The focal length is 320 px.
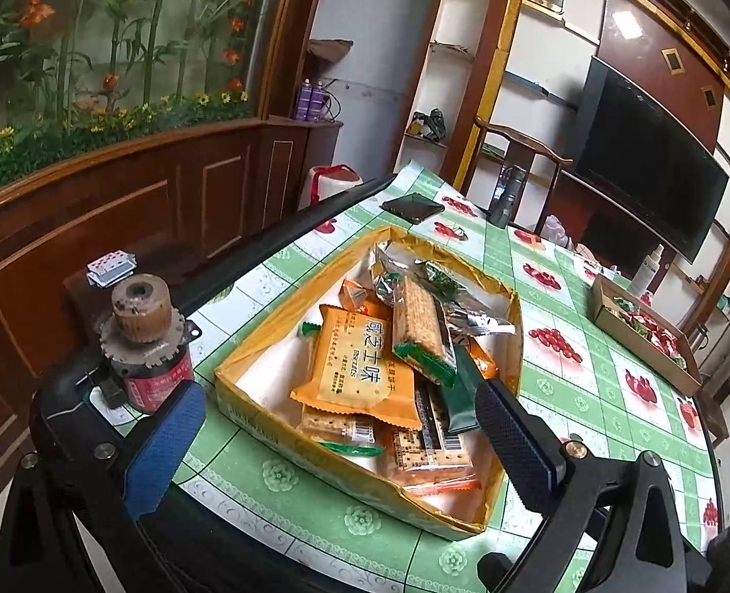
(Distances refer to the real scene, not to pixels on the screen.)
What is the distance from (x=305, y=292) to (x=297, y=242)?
5.75 inches

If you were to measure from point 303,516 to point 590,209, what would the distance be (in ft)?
6.460

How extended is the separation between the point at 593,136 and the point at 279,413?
1.802 meters

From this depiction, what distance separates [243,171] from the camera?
126.5 cm

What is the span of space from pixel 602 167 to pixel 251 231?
74.03 inches

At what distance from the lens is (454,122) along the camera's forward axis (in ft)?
4.846

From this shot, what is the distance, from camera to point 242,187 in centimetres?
130.9

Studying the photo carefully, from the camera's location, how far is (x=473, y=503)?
17.0cm

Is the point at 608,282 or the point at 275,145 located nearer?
the point at 608,282

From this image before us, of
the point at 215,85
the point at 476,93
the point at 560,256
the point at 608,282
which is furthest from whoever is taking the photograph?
the point at 476,93

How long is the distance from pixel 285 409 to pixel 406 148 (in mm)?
1652

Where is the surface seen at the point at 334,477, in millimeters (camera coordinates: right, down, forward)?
(-15, 102, 160)

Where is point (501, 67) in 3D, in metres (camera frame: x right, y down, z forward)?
(0.723, -1.144, 1.206)

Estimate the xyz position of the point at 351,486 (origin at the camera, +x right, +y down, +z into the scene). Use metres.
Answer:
(-0.006, 0.108, 0.159)

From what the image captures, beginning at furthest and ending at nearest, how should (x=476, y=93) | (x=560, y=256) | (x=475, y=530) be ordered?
(x=476, y=93)
(x=560, y=256)
(x=475, y=530)

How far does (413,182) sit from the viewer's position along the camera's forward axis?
28.17 inches

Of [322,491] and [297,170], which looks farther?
[297,170]

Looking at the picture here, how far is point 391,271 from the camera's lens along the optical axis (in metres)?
0.309

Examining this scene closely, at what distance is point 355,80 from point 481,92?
72.4 cm

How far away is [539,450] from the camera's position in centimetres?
6.8

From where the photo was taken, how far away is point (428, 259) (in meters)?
0.392

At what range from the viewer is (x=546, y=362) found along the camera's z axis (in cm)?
33.1

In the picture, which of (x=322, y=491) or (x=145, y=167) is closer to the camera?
(x=322, y=491)
